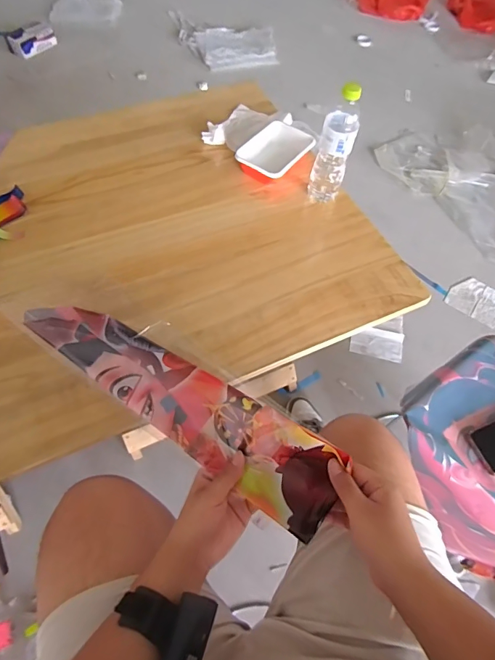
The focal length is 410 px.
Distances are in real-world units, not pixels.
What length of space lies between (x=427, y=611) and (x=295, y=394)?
2.637 feet

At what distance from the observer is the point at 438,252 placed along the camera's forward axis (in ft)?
4.82

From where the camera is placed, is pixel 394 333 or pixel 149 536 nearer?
pixel 149 536

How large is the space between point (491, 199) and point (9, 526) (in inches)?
74.95

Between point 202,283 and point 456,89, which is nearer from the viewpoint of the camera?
point 202,283

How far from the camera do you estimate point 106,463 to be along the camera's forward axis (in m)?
1.07

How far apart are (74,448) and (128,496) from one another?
0.12 metres

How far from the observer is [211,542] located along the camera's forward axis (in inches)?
18.21

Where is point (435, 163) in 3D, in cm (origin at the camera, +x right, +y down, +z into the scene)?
(77.4, -68.5, 168.3)

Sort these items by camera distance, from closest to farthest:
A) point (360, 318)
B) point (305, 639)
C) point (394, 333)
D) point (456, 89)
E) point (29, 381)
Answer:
point (305, 639)
point (29, 381)
point (360, 318)
point (394, 333)
point (456, 89)

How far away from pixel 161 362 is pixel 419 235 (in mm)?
1312

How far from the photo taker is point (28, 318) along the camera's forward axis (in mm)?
581

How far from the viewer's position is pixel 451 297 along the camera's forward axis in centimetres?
138.1

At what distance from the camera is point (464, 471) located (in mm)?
680

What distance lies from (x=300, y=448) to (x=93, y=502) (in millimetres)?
281

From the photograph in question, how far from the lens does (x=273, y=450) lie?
1.567ft

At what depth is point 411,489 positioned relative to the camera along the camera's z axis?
539 millimetres

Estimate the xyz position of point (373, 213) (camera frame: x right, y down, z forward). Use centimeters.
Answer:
(49.5, -45.8, 161.1)

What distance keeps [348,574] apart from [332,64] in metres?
2.32

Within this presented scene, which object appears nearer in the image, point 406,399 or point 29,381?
point 29,381

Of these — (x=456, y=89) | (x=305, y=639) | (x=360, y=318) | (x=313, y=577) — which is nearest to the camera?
(x=305, y=639)

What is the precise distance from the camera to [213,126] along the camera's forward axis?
90.2cm

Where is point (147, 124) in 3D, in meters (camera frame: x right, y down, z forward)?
(-0.227, -0.469, 0.933)
